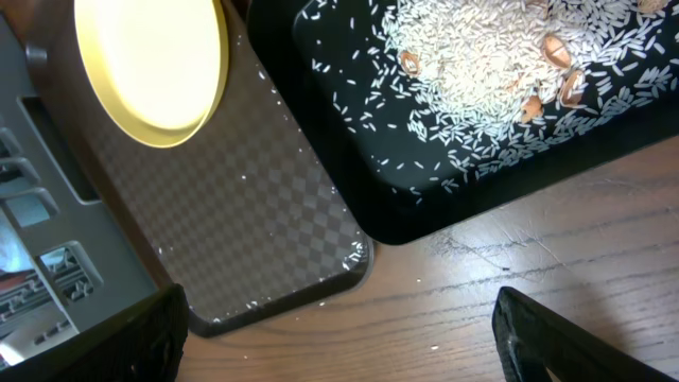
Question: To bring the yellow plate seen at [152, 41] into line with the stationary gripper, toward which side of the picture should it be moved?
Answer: right

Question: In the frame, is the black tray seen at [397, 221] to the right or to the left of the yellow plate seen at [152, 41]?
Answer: right

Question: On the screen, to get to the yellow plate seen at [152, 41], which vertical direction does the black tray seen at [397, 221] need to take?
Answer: up

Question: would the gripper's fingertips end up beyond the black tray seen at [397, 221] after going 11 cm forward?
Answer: no

